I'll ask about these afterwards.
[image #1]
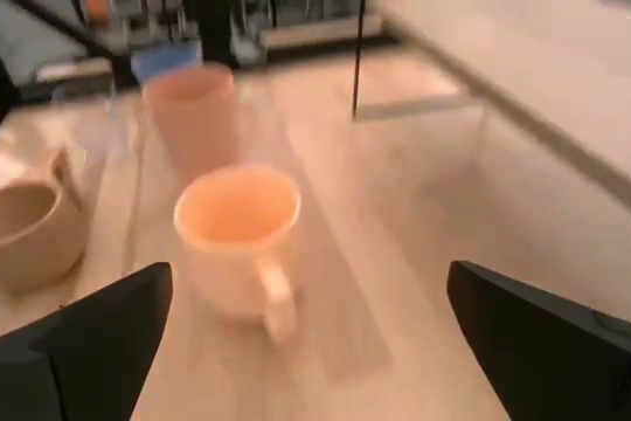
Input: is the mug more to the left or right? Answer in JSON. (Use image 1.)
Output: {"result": "left"}
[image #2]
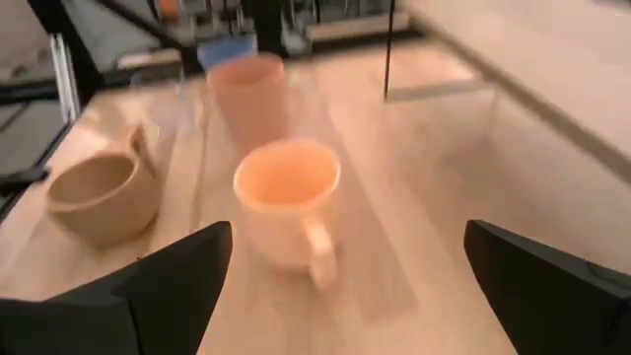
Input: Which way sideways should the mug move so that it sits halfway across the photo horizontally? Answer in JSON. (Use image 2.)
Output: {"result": "right"}
